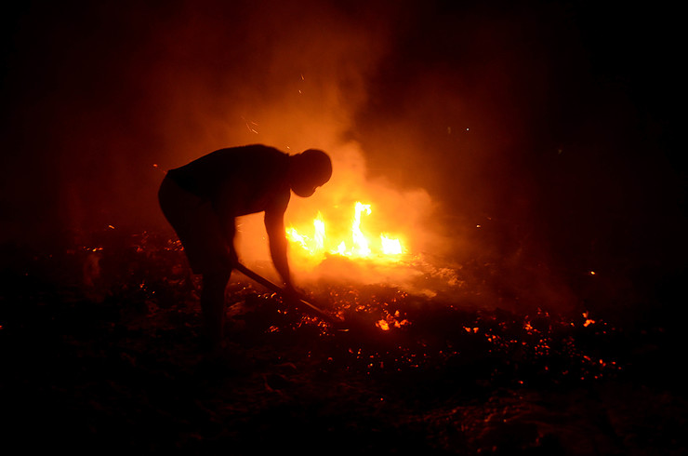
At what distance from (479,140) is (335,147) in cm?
542

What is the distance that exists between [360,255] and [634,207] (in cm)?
642

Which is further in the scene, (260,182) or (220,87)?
(220,87)

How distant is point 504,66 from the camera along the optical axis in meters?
9.23

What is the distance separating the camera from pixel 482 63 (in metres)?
9.53

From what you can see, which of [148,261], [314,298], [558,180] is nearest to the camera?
[314,298]

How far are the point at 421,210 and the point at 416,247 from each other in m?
3.24

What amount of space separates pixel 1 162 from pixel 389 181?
12.2 metres

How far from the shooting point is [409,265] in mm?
5590

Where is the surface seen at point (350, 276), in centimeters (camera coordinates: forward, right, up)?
(495, 11, -76)

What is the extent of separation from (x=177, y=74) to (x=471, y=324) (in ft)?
34.0

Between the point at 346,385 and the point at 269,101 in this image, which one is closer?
the point at 346,385

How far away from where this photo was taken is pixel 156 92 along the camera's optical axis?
952 cm

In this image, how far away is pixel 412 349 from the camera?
2824 mm

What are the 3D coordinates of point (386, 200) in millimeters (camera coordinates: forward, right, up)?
(9383, 1253, 813)

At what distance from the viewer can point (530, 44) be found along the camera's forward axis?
8.44 m

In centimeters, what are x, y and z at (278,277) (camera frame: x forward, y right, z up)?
(493, -102, -77)

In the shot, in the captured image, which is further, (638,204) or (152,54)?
(152,54)

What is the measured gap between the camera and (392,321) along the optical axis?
3420mm

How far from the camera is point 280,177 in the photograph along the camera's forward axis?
280cm

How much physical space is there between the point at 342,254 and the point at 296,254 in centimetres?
91

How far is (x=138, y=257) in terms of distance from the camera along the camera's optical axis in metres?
5.33

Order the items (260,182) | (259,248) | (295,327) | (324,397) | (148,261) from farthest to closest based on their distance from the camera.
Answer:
(259,248) → (148,261) → (295,327) → (260,182) → (324,397)
